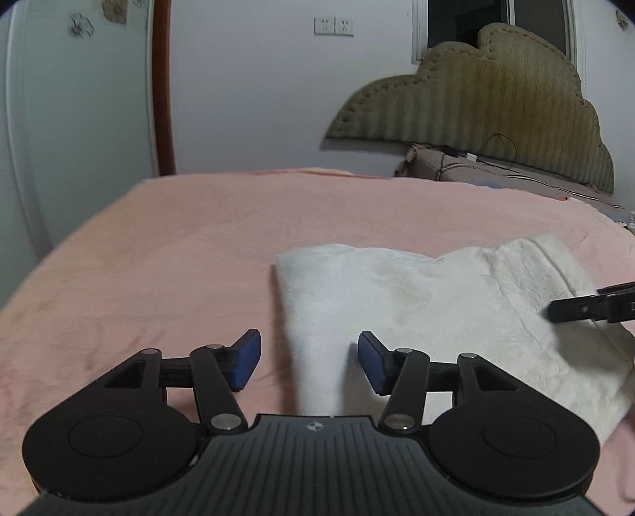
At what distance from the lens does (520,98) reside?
1189 mm

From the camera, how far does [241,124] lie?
54.22 inches

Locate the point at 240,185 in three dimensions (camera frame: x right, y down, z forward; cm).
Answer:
(-13.6, -15.0, 52.2)

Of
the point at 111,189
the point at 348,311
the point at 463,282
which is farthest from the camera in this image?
the point at 111,189

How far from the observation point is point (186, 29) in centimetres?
105.7

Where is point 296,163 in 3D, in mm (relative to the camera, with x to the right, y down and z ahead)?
(-92, -545, 1495)

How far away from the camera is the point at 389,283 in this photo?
0.24 metres

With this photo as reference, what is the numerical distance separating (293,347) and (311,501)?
5.93 inches

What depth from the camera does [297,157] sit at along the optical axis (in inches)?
58.15

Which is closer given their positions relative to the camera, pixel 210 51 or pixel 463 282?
pixel 463 282

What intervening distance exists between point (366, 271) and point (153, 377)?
19.7 cm

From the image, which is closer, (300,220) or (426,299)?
(426,299)

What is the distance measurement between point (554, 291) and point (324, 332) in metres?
0.23

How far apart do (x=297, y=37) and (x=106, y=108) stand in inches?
37.23

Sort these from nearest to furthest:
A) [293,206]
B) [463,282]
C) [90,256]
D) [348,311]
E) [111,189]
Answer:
[348,311], [463,282], [90,256], [293,206], [111,189]

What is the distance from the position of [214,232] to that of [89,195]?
753 mm

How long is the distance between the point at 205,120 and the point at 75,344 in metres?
1.46

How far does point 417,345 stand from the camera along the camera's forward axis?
193mm

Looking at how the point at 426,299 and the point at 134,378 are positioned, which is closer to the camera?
the point at 134,378

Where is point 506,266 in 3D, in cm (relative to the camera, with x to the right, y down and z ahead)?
(19.6, -0.2, 26.0)

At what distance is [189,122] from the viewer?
134.5 cm

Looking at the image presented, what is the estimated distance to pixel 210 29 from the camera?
3.539ft

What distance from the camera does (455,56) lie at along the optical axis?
111.7 cm
